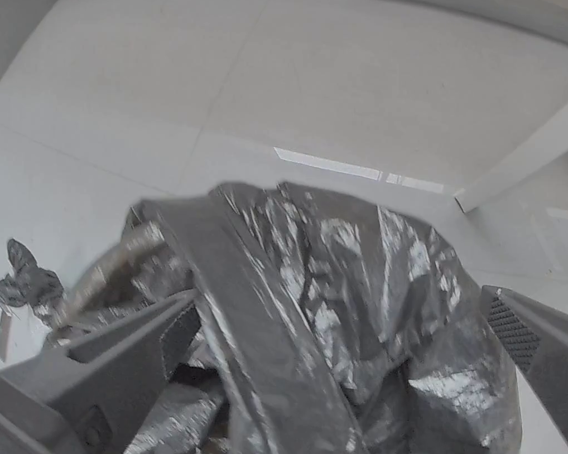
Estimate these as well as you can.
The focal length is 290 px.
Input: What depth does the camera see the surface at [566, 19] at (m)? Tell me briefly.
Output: Roughly 0.268 m.
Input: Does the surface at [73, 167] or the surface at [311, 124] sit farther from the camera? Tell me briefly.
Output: The surface at [73, 167] is the farther one.
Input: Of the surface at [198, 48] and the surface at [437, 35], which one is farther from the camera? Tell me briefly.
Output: The surface at [198, 48] is further.
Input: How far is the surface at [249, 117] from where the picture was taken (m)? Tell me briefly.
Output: 0.415 m or so.
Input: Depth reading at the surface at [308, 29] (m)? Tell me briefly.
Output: Close to 0.425 m.
